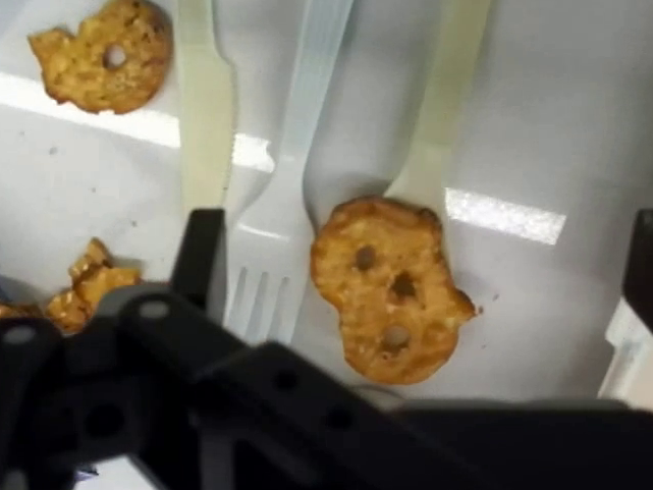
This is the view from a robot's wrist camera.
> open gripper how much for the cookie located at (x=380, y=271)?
about 3.6 cm
